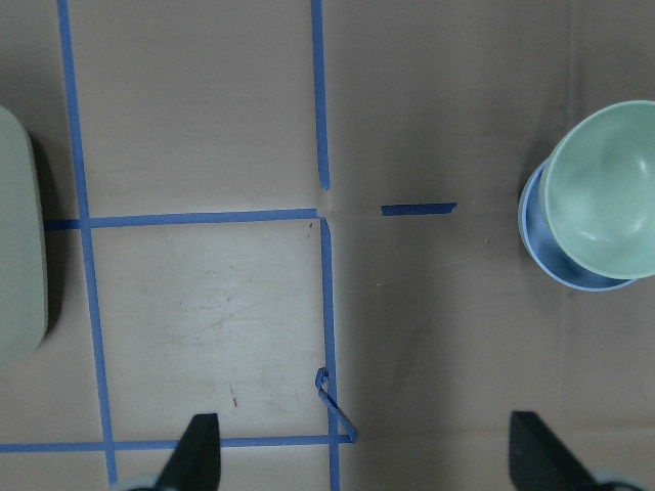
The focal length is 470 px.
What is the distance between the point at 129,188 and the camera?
1.526 feet

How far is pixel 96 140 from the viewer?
0.459 metres

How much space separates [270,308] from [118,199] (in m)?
0.185

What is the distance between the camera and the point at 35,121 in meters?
0.457

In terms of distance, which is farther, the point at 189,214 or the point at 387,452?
the point at 387,452

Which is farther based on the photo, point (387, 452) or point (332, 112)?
point (387, 452)

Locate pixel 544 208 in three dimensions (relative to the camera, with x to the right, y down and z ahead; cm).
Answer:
(16.8, -2.9, 37.4)

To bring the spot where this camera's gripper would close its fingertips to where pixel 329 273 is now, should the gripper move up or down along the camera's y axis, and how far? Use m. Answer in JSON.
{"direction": "up", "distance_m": 0.029}

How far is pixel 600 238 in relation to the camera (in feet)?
1.434

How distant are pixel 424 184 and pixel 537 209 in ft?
0.350

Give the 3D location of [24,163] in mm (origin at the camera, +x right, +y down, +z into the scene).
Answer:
(-286, -76, 438)

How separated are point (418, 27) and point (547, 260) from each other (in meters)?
0.245

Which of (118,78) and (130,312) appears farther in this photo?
(130,312)

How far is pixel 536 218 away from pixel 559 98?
12.9 cm

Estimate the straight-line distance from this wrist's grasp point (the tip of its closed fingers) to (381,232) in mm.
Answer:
319

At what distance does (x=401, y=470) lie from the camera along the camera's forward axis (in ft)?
1.651

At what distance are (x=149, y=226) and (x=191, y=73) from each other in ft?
0.506

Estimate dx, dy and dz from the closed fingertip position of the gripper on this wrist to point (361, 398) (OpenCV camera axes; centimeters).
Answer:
(1.9, 10.2, 33.2)

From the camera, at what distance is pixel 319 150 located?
18.06 inches

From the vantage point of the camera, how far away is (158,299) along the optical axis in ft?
1.572

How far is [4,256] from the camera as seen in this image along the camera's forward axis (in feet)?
1.478

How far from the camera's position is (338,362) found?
1.599 feet

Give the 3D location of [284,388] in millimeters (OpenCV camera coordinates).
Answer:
(-50, 149, 491)

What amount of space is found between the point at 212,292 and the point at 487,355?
0.288 m

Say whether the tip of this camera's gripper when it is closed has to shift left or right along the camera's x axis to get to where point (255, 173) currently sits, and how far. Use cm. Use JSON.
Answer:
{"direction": "left", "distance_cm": 8.7}
